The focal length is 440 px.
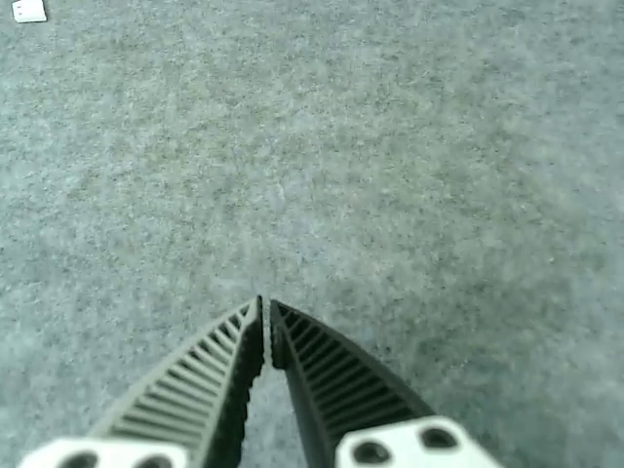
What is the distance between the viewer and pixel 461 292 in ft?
0.591

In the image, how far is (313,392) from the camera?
93 mm

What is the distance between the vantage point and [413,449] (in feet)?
0.238

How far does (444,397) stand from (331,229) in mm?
79

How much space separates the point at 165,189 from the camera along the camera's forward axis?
20.2cm

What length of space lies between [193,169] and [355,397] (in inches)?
5.71

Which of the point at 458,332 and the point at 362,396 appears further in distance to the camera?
the point at 458,332

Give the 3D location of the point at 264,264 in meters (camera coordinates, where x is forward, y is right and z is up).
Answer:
(0.187, -0.016, -0.015)

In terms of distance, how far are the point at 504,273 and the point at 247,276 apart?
0.349ft

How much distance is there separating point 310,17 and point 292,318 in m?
0.178

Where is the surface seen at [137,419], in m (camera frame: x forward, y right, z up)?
(0.087, -0.032, -0.037)

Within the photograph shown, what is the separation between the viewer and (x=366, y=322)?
0.178 m

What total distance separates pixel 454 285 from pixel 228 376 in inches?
4.56

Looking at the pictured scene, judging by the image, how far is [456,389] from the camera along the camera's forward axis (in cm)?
16.8

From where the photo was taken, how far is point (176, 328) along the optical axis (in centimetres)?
18.1

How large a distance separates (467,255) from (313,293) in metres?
0.067

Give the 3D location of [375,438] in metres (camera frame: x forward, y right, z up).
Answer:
(0.074, 0.012, -0.035)

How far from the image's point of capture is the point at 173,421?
0.086 meters

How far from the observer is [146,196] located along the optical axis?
0.201m
